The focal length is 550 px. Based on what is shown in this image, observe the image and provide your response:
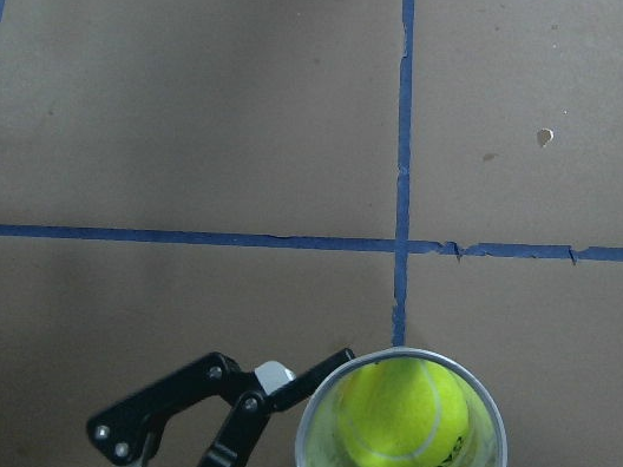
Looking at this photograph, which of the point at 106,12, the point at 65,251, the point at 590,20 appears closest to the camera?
the point at 590,20

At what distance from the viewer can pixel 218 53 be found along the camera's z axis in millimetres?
489

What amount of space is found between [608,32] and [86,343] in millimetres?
494

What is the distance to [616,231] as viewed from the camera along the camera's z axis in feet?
1.302

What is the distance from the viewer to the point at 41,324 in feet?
1.534

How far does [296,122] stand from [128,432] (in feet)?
1.007

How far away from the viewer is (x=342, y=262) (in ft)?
1.413

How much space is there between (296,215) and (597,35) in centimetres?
28.3

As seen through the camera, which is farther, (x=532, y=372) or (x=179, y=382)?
(x=532, y=372)

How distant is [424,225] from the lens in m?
0.424

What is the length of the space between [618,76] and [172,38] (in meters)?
0.382

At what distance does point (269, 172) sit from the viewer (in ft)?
1.501

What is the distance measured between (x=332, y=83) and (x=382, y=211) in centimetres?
12.2

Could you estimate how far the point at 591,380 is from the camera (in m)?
0.380

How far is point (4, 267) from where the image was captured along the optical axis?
0.485 m

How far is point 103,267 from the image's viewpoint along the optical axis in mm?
468

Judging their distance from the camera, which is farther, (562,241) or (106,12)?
(106,12)

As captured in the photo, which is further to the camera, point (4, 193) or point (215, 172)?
point (4, 193)

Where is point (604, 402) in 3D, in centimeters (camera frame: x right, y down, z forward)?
(20.6, 11.9, 37.6)

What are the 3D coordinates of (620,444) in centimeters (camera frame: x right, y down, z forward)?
(21.3, 14.6, 36.9)

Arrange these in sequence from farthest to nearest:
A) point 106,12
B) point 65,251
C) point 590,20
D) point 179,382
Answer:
point 106,12 > point 65,251 > point 590,20 > point 179,382

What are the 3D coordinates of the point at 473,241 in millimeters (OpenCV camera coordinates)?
(125, 6, 415)

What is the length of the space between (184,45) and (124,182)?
0.136 meters
